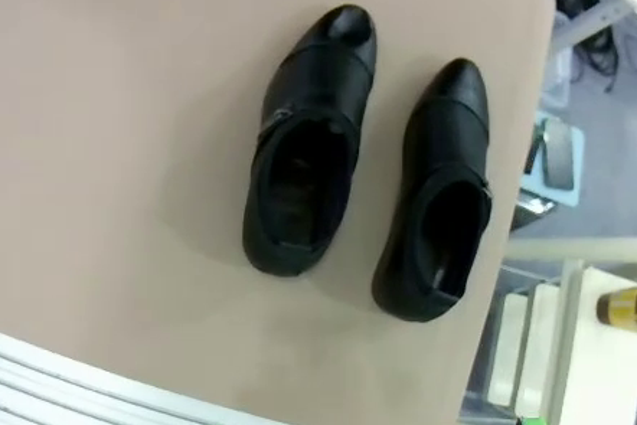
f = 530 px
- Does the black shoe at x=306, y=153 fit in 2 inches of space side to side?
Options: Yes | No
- No
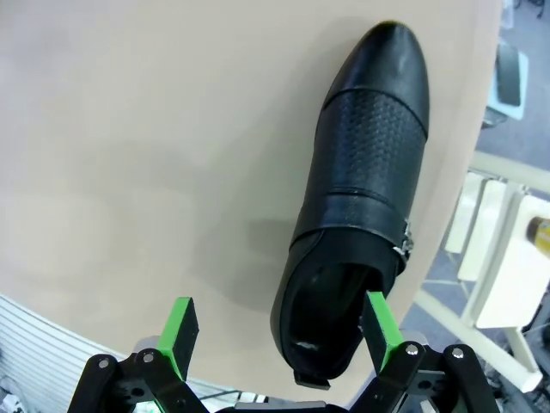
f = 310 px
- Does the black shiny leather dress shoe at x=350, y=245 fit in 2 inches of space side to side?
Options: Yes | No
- No
